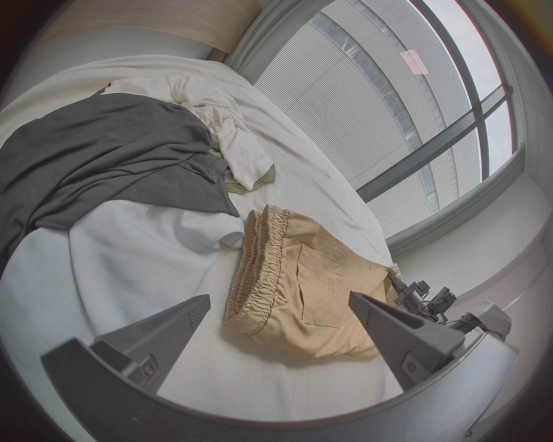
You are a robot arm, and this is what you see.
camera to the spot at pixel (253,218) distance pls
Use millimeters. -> 201 millimeters
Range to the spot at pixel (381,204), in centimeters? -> 140.9 centimeters
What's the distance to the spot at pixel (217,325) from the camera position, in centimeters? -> 12.5 centimeters
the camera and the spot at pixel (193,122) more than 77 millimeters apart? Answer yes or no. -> yes
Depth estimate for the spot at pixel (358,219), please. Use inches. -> 27.7 inches
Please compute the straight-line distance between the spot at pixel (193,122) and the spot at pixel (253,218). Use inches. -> 5.9 inches
